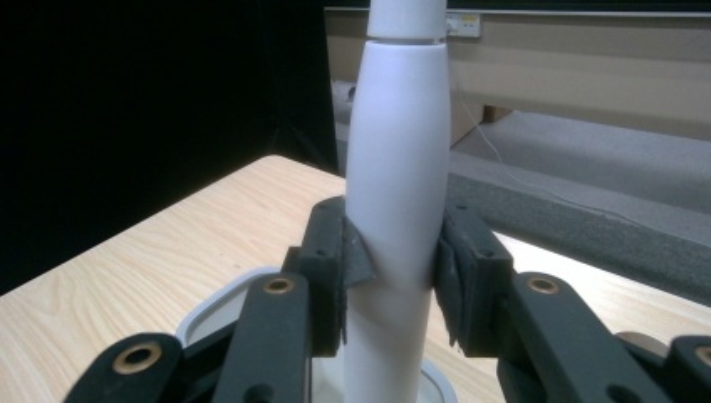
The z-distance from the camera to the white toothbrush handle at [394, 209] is 8 cm.
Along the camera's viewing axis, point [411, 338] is 10 cm out.
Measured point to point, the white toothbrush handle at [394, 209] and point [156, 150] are 105 cm apart.
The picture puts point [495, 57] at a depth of 142 cm.
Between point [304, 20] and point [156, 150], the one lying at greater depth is point [304, 20].
